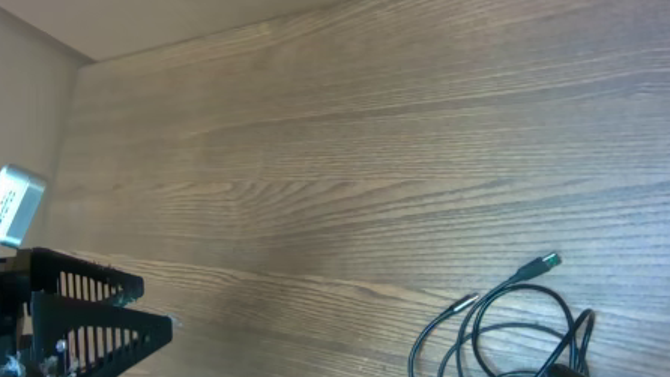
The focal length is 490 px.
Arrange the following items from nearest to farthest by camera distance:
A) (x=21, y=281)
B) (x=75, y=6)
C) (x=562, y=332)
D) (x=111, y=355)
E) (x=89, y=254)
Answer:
(x=111, y=355) → (x=21, y=281) → (x=562, y=332) → (x=75, y=6) → (x=89, y=254)

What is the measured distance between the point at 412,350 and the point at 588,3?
1.314 ft

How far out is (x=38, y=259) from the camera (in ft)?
1.051

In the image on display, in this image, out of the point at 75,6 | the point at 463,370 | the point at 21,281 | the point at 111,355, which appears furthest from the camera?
the point at 75,6

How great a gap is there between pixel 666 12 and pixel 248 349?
1.891 ft

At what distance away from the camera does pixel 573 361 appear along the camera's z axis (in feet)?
1.457

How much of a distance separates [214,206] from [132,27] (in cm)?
35.7

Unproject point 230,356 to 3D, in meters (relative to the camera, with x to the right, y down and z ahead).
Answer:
(-0.138, 0.221, 0.624)

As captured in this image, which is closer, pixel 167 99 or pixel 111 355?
pixel 111 355

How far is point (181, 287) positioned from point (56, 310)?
0.479m

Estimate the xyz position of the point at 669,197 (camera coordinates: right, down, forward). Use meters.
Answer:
(0.291, 0.008, 0.445)

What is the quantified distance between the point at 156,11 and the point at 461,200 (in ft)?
1.802

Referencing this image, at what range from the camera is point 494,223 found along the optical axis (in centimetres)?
51.0

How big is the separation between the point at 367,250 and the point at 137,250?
15.90 inches

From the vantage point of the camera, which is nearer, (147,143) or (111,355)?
(111,355)

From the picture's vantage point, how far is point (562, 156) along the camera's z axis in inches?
19.53

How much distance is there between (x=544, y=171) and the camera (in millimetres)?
500

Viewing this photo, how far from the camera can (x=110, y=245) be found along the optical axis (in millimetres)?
798

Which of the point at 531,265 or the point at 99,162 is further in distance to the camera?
the point at 99,162

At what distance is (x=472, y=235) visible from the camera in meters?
0.518

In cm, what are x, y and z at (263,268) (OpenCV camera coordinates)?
(-9.5, 10.5, 63.4)

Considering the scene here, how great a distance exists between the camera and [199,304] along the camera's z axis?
67.2 centimetres

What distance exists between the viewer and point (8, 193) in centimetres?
25.4
